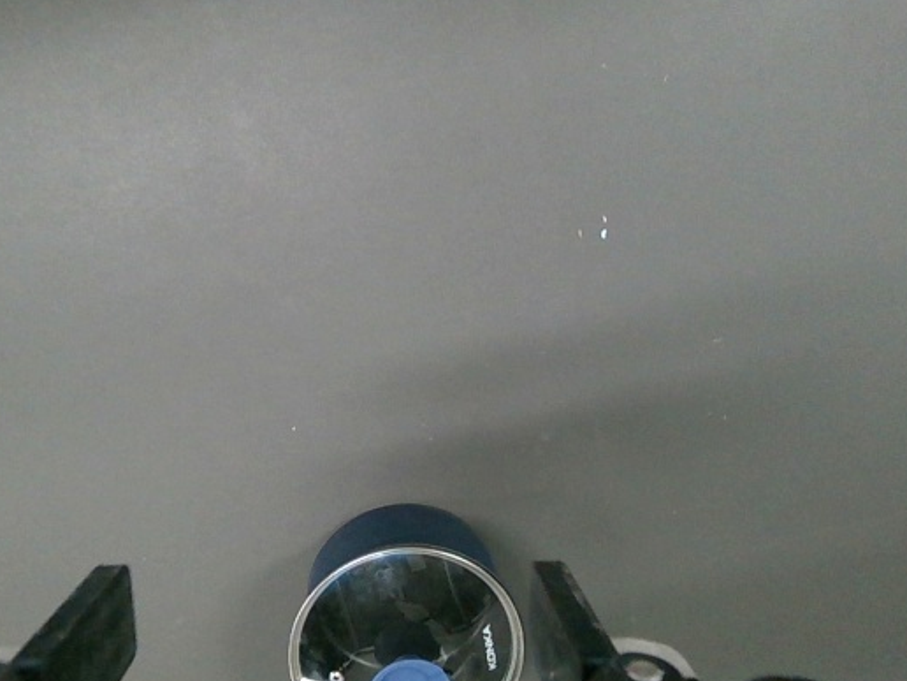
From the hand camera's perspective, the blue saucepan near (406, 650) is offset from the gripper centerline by 0.176 m down.
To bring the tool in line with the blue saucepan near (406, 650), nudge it right.
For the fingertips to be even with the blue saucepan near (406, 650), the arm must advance 0.299 m.
